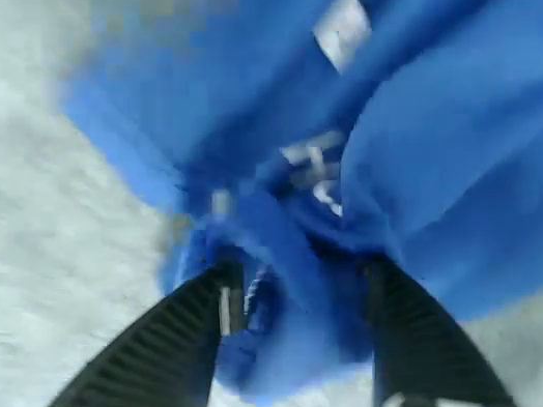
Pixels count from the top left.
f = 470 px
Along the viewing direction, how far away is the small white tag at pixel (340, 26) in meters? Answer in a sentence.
The z-distance from the camera to the small white tag at pixel (340, 26) is 0.122 metres.
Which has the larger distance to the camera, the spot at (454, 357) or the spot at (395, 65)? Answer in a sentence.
Of the spot at (454, 357) and the spot at (395, 65), the camera is farther from the spot at (395, 65).
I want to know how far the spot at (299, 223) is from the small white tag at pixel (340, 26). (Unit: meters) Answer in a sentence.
Measured in 3D, the distance from the spot at (299, 223) to the small white tag at pixel (340, 26) is 0.053 metres.
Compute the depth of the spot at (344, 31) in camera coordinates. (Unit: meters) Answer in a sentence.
In this image, the depth of the spot at (344, 31) is roughly 0.122 metres.
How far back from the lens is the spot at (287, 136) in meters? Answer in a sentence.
The estimated depth of the spot at (287, 136) from the camera is 0.130 metres.
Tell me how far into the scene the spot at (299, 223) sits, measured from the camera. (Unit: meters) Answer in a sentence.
The spot at (299, 223) is at a depth of 0.132 metres.
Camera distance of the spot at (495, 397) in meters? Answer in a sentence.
Along the camera's viewing axis, the spot at (495, 397) is 0.081 metres out.
